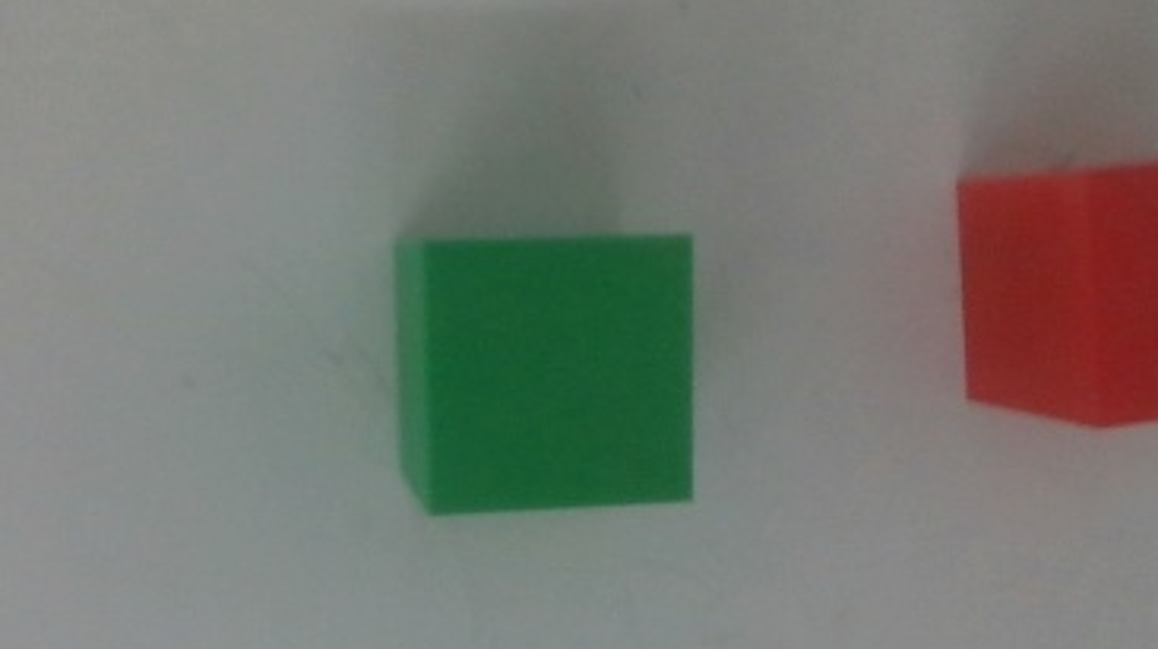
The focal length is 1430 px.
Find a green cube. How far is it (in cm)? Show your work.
Pixel: (542, 321)
Endpoints: (543, 242), (549, 508)
Size in pixels = √((549 - 543)² + (508 - 242)²) = 266 px
Physical size ≈ 4.7 cm
Distance = focal length × physical size / size in pixels = 1430 × 4.7 / 266 = 25.3 cm
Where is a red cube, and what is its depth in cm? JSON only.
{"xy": [1146, 264], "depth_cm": 25.5}
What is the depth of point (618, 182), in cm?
30.0
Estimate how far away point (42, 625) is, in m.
0.289
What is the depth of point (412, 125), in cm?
29.2
